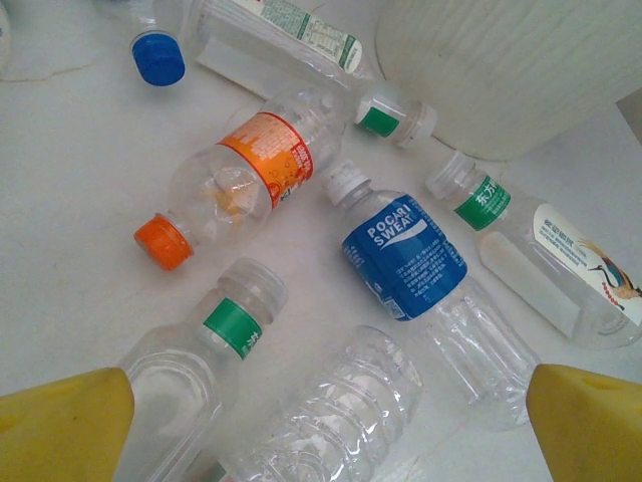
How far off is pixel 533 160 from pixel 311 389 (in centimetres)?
36.3

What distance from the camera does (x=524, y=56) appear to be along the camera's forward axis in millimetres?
271

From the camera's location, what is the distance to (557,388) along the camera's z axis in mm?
83

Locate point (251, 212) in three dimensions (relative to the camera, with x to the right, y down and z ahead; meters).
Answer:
(-0.042, -0.017, 0.234)

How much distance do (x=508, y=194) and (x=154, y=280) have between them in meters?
0.272

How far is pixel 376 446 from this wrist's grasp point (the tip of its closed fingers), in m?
0.131

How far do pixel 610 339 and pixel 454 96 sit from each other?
0.238 m

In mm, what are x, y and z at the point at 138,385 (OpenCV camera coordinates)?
(-81, 64, 175)

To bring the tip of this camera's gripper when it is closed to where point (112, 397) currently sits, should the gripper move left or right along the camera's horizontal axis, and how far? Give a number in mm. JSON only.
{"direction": "left", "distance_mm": 48}

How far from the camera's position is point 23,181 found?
0.777 ft

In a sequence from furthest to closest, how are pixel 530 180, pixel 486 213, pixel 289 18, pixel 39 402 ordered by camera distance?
pixel 530 180, pixel 486 213, pixel 289 18, pixel 39 402

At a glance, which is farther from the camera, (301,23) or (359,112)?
(359,112)

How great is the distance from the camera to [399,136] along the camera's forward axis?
32.9cm

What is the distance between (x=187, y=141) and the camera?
11.23 inches

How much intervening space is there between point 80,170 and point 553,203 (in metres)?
0.433

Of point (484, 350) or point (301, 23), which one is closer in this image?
point (484, 350)

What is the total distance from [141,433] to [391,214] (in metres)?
0.182

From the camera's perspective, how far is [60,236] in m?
0.234

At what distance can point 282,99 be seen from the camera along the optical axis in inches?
10.46

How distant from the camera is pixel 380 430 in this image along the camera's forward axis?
20.3 cm

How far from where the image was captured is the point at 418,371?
0.948ft

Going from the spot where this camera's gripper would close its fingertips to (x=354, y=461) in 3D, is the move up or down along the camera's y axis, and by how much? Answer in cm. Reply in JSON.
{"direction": "down", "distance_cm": 7.4}

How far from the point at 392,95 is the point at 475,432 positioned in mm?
266

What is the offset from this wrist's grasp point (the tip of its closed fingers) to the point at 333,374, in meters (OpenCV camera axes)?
(0.005, 0.037, 0.118)

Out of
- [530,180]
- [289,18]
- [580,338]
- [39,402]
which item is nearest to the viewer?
[39,402]

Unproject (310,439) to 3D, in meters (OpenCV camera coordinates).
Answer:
(-0.005, 0.097, 0.191)

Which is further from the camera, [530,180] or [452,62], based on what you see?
[530,180]
